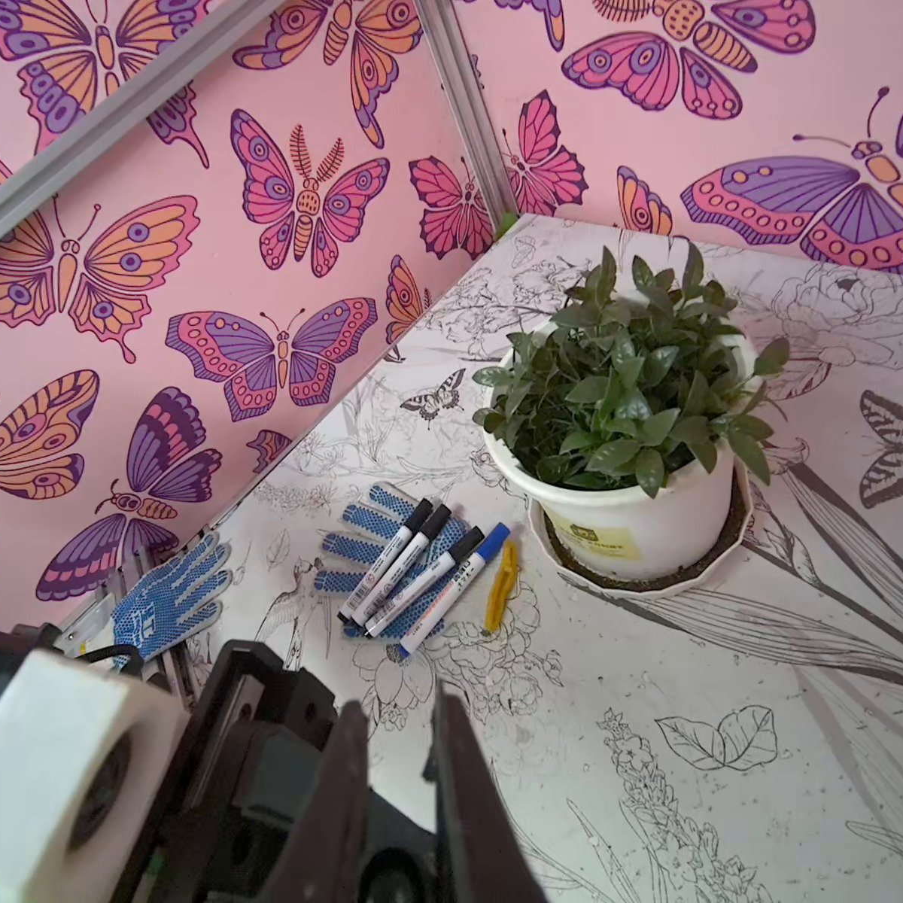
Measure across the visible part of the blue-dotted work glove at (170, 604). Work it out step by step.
Physical span ~ 16.0 cm
Edge pixels: (115, 640), (225, 569)
Apparent span = sqrt((225 - 115)**2 + (640 - 569)**2) = 131 px
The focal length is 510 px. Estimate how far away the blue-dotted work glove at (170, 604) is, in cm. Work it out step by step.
Depth = focal length * physical span / apparent span = 510 * 16.0 / 131 = 62.3 cm
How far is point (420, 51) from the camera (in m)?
0.661
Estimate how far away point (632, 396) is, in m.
0.264
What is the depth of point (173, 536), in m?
0.750
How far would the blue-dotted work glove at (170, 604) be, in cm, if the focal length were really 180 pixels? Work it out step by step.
Depth = focal length * physical span / apparent span = 180 * 16.0 / 131 = 22.0 cm
